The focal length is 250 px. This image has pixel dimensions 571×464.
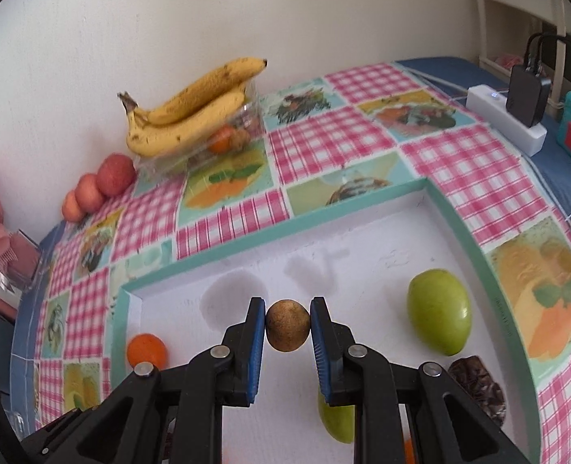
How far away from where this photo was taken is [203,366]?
0.07 meters

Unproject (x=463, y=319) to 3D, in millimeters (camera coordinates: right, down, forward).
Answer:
(97, 46, 103)

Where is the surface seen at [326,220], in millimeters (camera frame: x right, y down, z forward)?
(30, -9, 183)

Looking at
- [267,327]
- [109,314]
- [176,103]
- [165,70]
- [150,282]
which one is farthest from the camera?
[165,70]

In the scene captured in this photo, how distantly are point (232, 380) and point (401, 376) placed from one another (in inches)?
2.22

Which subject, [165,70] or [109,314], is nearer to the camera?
[109,314]

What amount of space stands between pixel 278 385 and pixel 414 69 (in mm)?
477

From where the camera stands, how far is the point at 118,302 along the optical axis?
19.3cm

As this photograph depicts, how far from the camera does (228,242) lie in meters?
0.19

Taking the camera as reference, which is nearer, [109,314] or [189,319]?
[189,319]

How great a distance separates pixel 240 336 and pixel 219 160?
0.885ft

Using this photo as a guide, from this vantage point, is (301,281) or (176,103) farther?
(176,103)

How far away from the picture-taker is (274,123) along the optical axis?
32.8 cm

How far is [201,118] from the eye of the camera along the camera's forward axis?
267 mm

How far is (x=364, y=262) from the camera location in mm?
173

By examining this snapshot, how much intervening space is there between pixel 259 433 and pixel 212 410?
4.45 inches

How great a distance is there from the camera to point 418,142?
0.21 meters

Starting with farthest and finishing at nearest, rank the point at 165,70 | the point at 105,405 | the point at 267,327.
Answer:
the point at 165,70
the point at 267,327
the point at 105,405

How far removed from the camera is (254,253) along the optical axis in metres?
0.20

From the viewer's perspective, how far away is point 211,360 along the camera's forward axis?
7.2cm

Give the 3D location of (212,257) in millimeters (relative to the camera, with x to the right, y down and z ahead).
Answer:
(-59, 21, 196)

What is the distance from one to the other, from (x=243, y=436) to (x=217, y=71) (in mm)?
376

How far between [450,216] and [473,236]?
0.03m
